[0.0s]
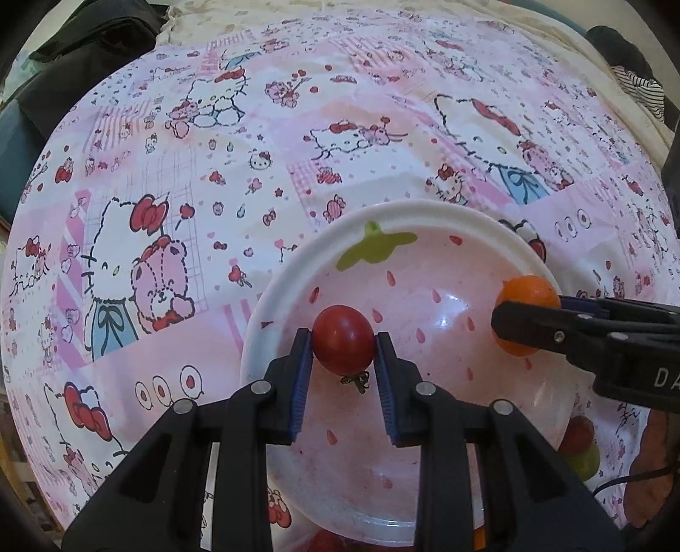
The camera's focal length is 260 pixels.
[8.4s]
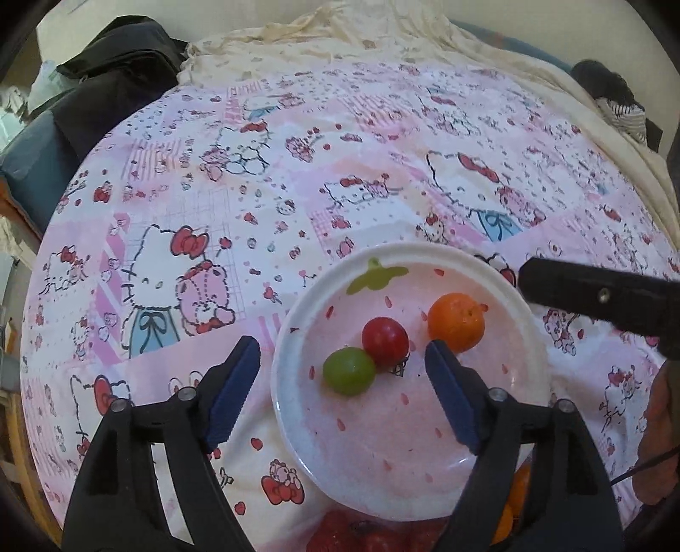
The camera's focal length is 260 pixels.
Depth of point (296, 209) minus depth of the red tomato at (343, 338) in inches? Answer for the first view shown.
Close to 1.8 in.
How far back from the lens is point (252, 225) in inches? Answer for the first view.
Around 5.9 in.
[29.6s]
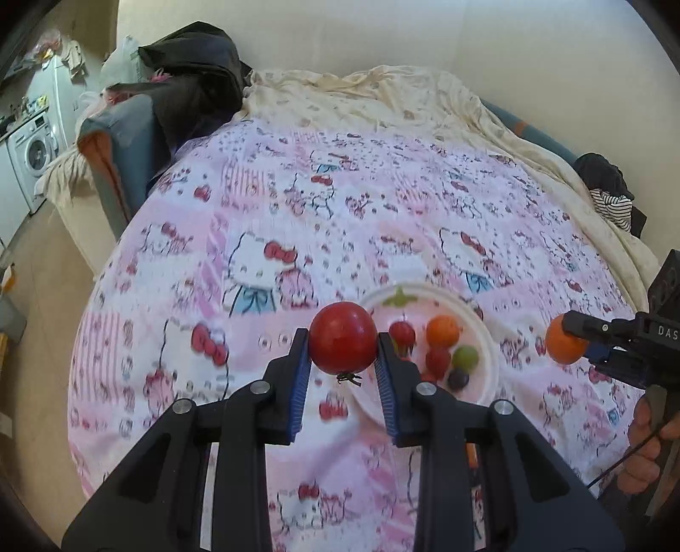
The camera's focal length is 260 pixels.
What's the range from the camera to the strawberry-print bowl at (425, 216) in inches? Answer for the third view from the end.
Looks like 5.9 in.
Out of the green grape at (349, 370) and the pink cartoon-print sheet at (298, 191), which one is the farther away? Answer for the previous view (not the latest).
Probably the pink cartoon-print sheet.
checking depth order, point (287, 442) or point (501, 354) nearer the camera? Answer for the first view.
That would be point (287, 442).
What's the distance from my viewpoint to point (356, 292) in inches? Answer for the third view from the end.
About 5.7 in.
